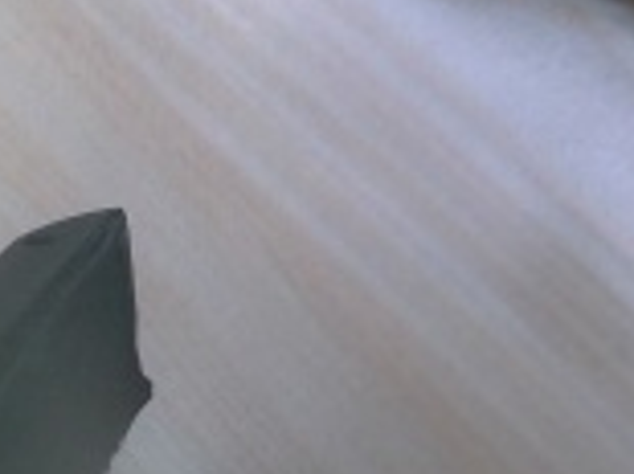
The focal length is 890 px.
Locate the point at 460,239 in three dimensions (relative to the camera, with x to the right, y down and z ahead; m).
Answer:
(0.026, 0.000, 0.157)

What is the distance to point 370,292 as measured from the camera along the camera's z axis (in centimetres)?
15.9

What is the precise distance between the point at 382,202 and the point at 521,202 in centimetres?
2.5

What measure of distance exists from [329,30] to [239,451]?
0.078 metres

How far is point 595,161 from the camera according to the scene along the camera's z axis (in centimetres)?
15.3

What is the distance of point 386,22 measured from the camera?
15.6 centimetres

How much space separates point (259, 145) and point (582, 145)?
0.188 ft

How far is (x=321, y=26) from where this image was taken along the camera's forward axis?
0.516 ft

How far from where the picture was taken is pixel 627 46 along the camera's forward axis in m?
0.151

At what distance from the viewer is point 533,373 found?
15.7cm

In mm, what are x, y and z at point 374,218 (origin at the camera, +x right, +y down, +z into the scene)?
(11, -3, 158)

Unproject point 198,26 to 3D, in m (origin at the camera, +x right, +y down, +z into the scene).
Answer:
(-0.021, -0.038, 0.160)

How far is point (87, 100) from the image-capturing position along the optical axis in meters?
0.163

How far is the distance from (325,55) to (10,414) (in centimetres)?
10.0

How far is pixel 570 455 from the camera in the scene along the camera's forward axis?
157 millimetres

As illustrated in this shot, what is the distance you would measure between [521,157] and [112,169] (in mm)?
73

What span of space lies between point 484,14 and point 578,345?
61 millimetres

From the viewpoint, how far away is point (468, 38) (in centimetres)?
15.4
